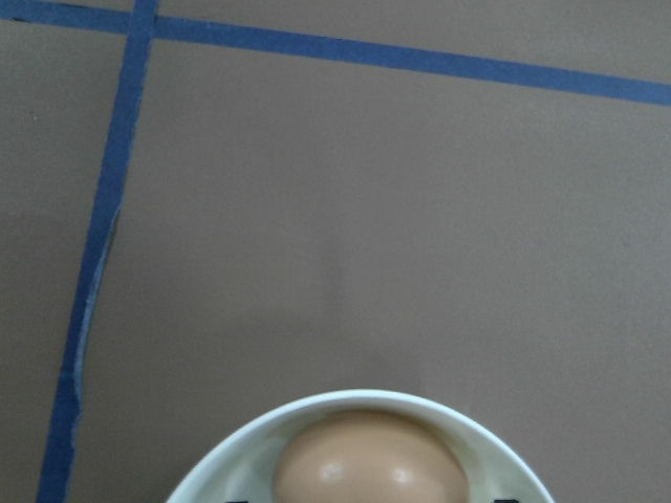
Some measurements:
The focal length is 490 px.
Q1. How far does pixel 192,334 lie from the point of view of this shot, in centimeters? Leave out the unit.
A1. 17.7

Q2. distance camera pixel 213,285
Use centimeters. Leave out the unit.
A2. 18.1

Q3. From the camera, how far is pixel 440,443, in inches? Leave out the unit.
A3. 6.0

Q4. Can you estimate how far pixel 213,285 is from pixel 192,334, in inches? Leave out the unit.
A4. 0.8

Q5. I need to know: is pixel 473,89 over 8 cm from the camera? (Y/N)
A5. Y

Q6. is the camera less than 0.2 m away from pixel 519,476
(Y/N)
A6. Y

